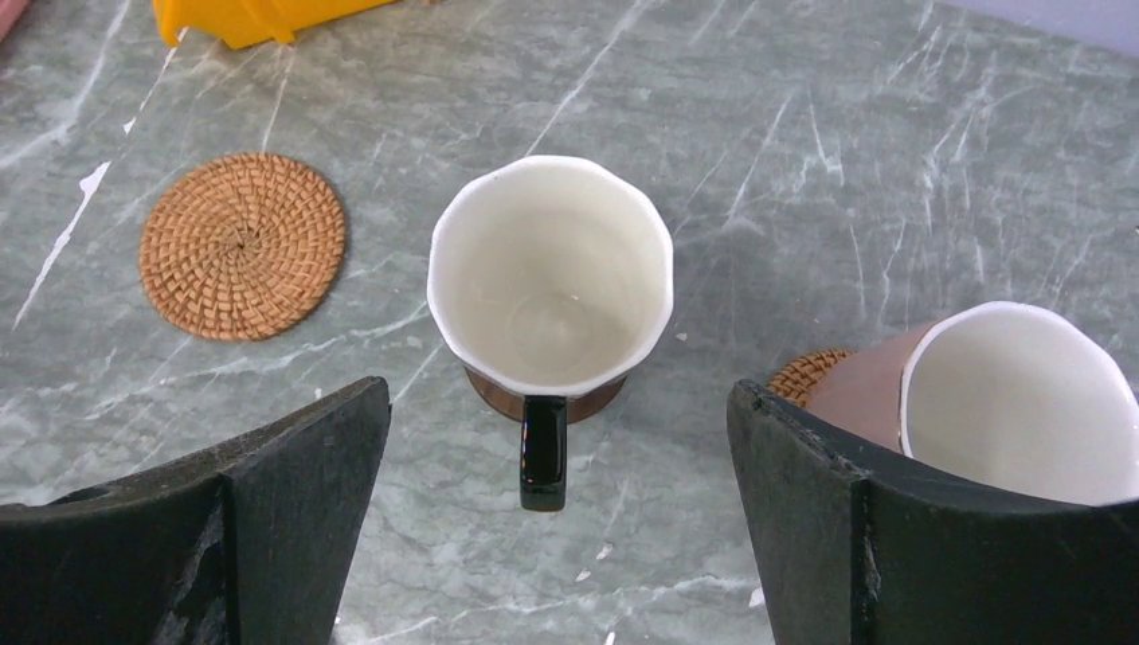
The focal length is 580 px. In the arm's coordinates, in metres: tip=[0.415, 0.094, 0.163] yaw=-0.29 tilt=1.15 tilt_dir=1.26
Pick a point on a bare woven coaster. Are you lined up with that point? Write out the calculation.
Bare woven coaster: at (242, 245)
Spot straight below the gripper: (559, 414)
Error right in the picture ~ -0.171 m
Error up in the picture ~ 0.101 m
Picture right, in the arm's axes = (cos(yaw), sin(yaw)) = (cos(-0.29), sin(-0.29)) = (0.958, -0.286)
Picture up, in the arm's axes = (-sin(yaw), cos(yaw)) = (0.286, 0.958)
Move = error right * picture right + error up * picture up = -0.171 * (0.958, -0.286) + 0.101 * (0.286, 0.958) = (-0.135, 0.146) m
New position = tip + move = (0.415, 0.094) + (-0.135, 0.146) = (0.280, 0.240) m
Distance to move = sqrt((-0.135)**2 + 0.146**2) = 0.199 m
Lined up (within 0.02 m)? 0.199 >= 0.02, so no
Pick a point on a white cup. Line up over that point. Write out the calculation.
White cup: at (551, 276)
Spot straight below the gripper: (559, 414)
Error right in the picture ~ -0.005 m
Error up in the picture ~ 0.076 m
Picture right, in the arm's axes = (cos(yaw), sin(yaw)) = (cos(-0.29), sin(-0.29)) = (0.958, -0.286)
Picture up, in the arm's axes = (-sin(yaw), cos(yaw)) = (0.286, 0.958)
Move = error right * picture right + error up * picture up = -0.005 * (0.958, -0.286) + 0.076 * (0.286, 0.958) = (0.017, 0.074) m
New position = tip + move = (0.415, 0.094) + (0.017, 0.074) = (0.432, 0.168) m
Distance to move = sqrt(0.017**2 + 0.074**2) = 0.076 m
Lined up already (within 0.02 m)? 0.076 >= 0.02, so no
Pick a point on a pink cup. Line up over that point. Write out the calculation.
Pink cup: at (1001, 403)
Spot straight below the gripper: (559, 414)
Error right in the picture ~ 0.173 m
Error up in the picture ~ 0.008 m
Picture right, in the arm's axes = (cos(yaw), sin(yaw)) = (cos(-0.29), sin(-0.29)) = (0.958, -0.286)
Picture up, in the arm's axes = (-sin(yaw), cos(yaw)) = (0.286, 0.958)
Move = error right * picture right + error up * picture up = 0.173 * (0.958, -0.286) + 0.008 * (0.286, 0.958) = (0.168, -0.042) m
New position = tip + move = (0.415, 0.094) + (0.168, -0.042) = (0.583, 0.052) m
Distance to move = sqrt(0.168**2 + (-0.042)**2) = 0.173 m
Lined up already (within 0.02 m)? 0.173 >= 0.02, so no
